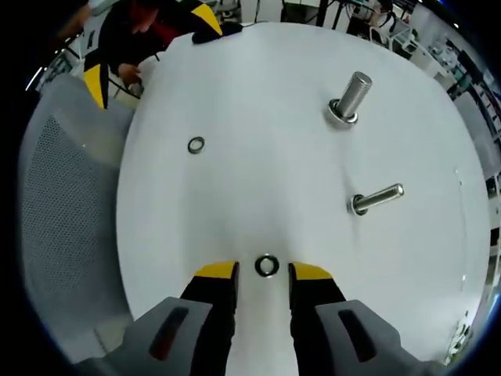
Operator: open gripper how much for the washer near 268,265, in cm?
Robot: About 1.9 centimetres across.
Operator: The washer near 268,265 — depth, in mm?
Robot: About 123 millimetres from the camera.
